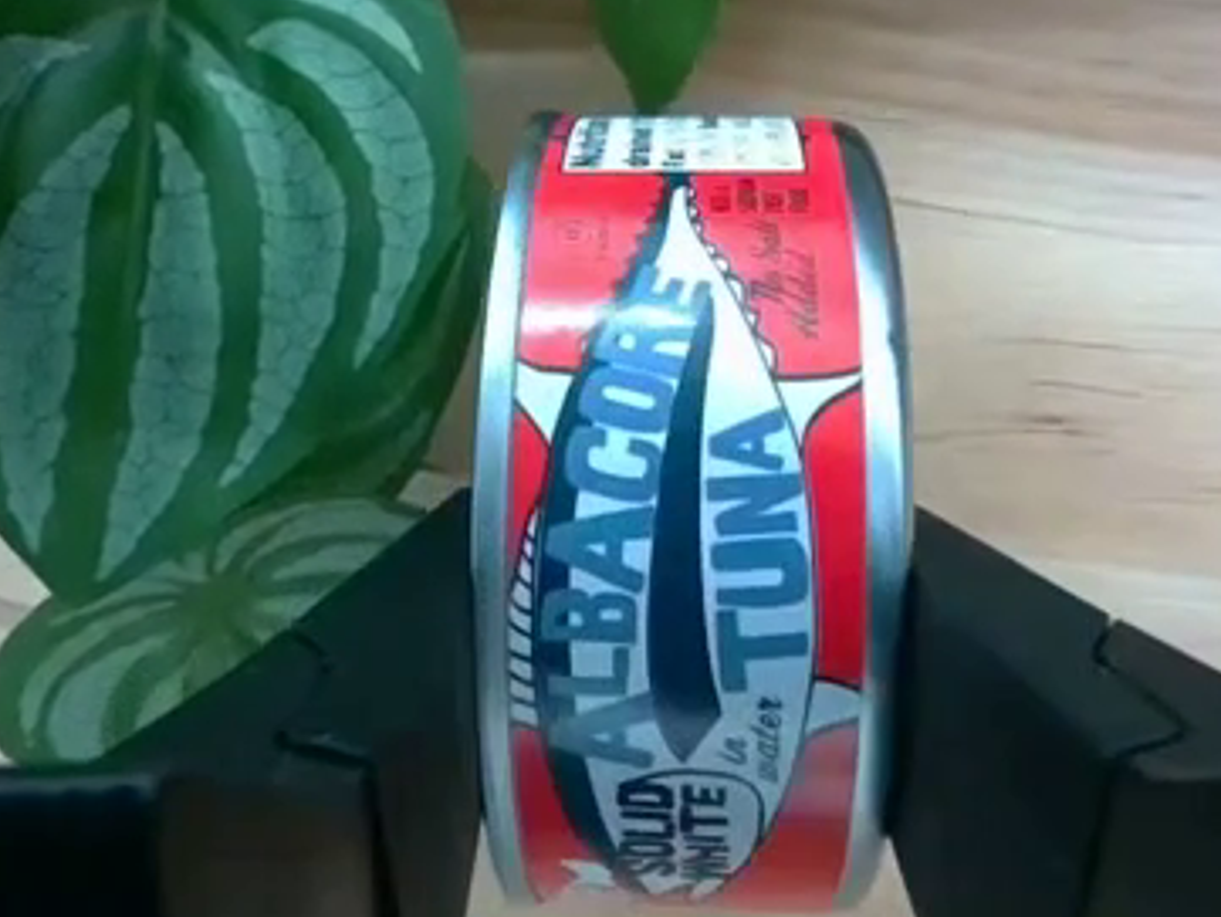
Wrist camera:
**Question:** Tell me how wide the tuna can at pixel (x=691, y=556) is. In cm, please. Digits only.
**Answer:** 3.4

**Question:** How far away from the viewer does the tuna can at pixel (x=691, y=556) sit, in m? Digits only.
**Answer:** 0.085

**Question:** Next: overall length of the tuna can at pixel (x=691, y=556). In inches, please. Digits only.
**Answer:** 2.8

